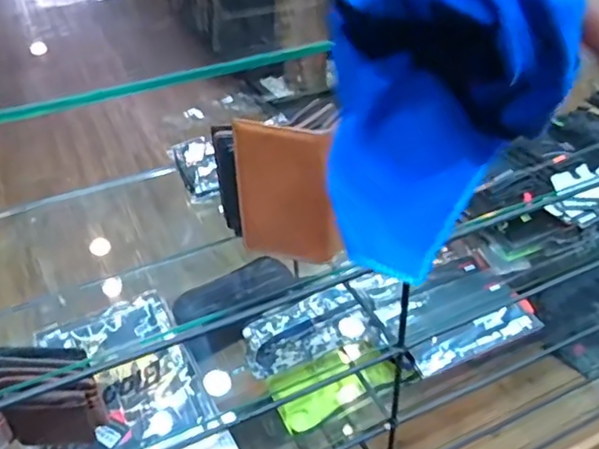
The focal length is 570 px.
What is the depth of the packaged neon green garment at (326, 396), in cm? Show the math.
Opposite edges: (278, 413), (392, 363)
Physical size: about 23.9 cm
Apparent size = sqrt((392 - 278)^2 + (413 - 363)^2) = 124 px
Depth = focal length * physical size / apparent size = 570 * 23.9 / 124 = 109.9 cm
